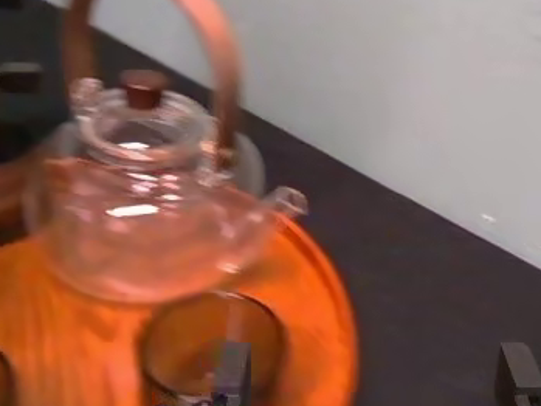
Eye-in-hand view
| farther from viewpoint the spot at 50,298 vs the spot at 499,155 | The spot at 499,155 |
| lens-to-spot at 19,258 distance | 411 millimeters |
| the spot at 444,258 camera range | 446 millimeters |
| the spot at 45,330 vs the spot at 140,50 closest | The spot at 45,330 |
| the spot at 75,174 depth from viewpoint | 363 millimeters |
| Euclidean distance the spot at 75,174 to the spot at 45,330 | 89 millimeters |
